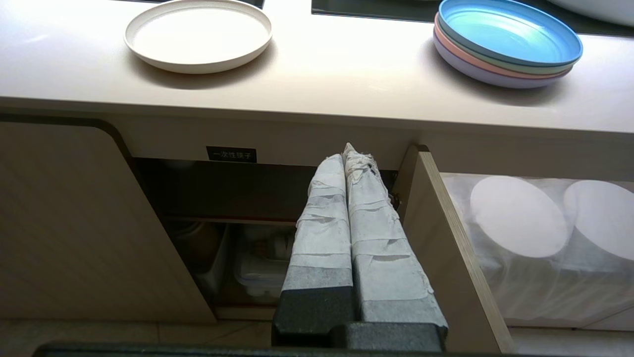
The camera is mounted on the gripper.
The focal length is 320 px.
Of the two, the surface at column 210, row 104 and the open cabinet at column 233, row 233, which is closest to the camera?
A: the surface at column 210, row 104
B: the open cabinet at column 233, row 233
A
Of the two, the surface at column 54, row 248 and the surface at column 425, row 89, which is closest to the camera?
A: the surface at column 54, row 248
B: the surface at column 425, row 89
B
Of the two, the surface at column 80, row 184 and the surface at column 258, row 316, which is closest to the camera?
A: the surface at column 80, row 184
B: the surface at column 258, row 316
A
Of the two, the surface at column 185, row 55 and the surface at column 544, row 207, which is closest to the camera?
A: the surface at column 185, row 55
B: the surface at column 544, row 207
A
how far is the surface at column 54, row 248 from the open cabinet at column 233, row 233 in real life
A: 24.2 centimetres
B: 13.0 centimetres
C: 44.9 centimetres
C
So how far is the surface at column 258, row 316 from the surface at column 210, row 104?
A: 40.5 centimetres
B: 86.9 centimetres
B
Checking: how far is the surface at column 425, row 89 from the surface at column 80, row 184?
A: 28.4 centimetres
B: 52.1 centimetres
B
